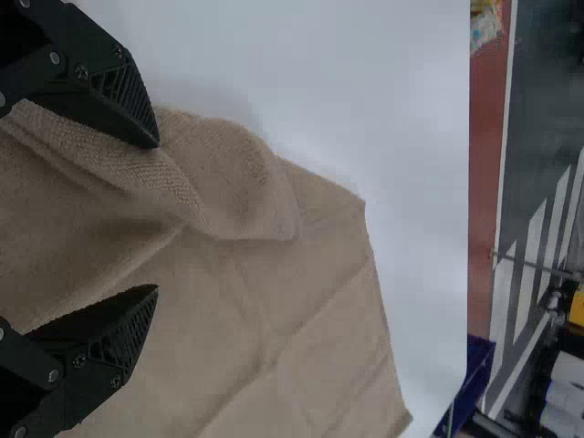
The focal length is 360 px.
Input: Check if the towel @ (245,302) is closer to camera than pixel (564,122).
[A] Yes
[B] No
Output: A
